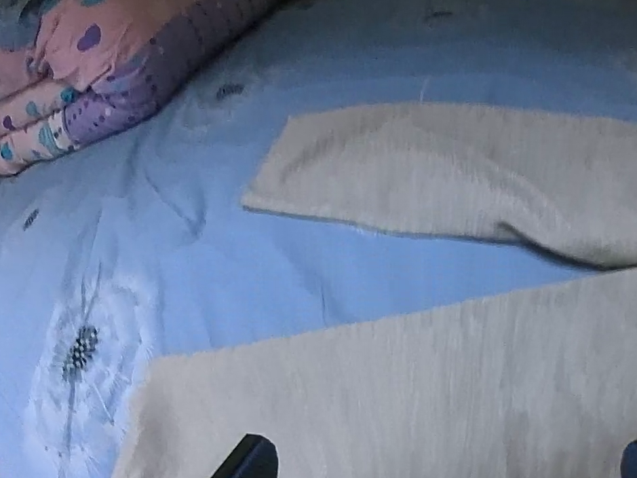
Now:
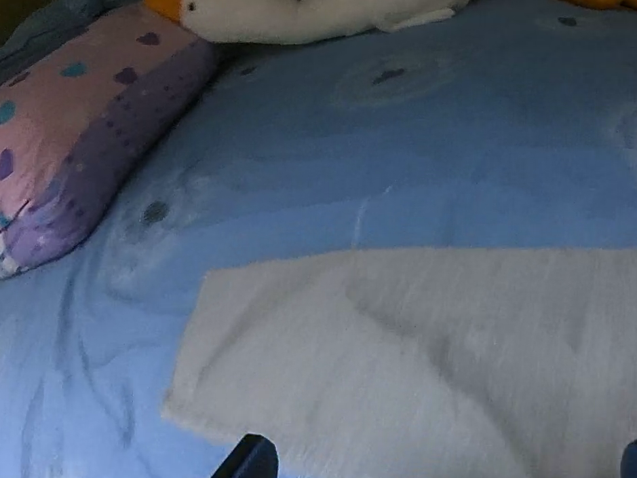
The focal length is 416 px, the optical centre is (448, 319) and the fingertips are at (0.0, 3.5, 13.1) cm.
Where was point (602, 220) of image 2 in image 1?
[608, 103]
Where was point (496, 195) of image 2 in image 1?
[527, 83]
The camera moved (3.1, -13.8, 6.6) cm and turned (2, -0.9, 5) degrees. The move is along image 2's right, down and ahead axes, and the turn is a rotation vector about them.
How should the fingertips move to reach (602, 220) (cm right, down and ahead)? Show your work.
Same point in image 1: (608, 103)
Lens distortion: too large to triangulate
Estimated depth ~ 29.4 cm
Right of the camera ~ 11.7 cm
Down from the camera ~ -7.5 cm
Offset = (right, down, depth) - fingertips = (11.7, -7.5, 29.4) - (0.0, 3.5, 13.1) = (11.7, -11.0, 16.3) cm
Is that point where the fingertips would close? no
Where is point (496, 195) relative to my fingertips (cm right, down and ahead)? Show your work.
Same point in image 1: (527, 83)
Lens distortion: too large to triangulate
Estimated depth ~ 32.0 cm
Right of the camera ~ 3.9 cm
Down from the camera ~ -9.9 cm
Offset = (right, down, depth) - fingertips = (3.9, -9.9, 32.0) - (0.0, 3.5, 13.1) = (3.9, -13.4, 18.9) cm
Is that point where the fingertips would close? no
